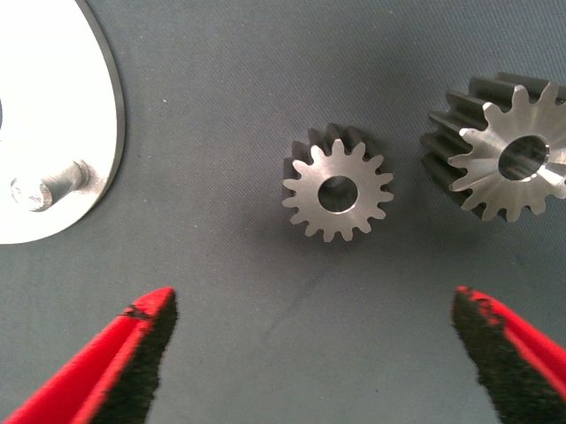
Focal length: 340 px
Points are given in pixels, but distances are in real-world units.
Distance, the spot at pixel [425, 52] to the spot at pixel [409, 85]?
13 mm
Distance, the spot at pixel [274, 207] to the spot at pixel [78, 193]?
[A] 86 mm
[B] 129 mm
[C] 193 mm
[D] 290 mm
[A]
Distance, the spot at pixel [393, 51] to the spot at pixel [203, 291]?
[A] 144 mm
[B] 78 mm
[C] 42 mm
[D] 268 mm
[A]
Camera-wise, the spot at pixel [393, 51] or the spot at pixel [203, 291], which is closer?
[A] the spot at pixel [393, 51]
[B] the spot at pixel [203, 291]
[A]
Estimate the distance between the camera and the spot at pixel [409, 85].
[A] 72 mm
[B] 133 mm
[B]
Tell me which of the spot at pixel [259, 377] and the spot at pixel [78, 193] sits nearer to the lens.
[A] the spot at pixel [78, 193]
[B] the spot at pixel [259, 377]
[A]
